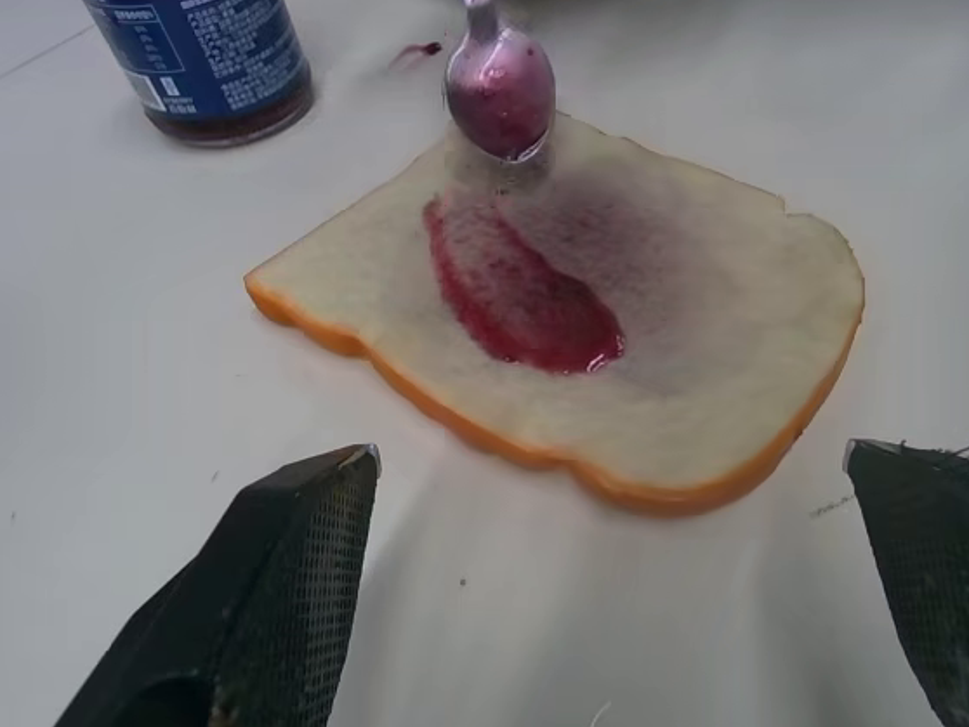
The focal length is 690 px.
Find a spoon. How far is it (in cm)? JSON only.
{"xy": [499, 80], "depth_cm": 17.2}
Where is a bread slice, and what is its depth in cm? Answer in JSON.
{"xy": [697, 330], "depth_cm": 15.3}
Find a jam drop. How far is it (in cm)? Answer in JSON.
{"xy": [533, 314], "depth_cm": 15.9}
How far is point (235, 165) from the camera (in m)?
0.225
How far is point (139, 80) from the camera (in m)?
0.213
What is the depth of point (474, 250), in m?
0.173
